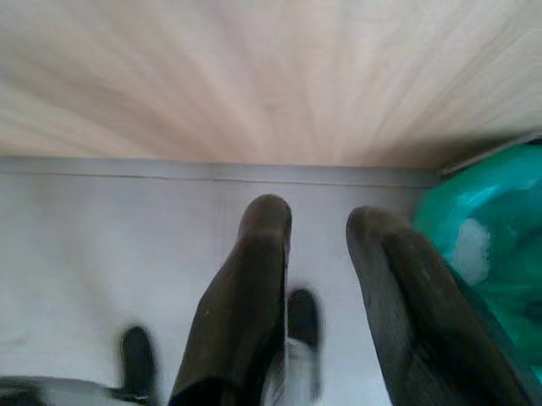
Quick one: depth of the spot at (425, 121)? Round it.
34 cm
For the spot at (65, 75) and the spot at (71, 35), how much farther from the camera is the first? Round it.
6 cm
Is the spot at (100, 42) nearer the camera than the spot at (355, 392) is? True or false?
true
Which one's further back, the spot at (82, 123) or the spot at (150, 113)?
the spot at (82, 123)
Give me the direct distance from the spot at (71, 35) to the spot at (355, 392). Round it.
64 cm
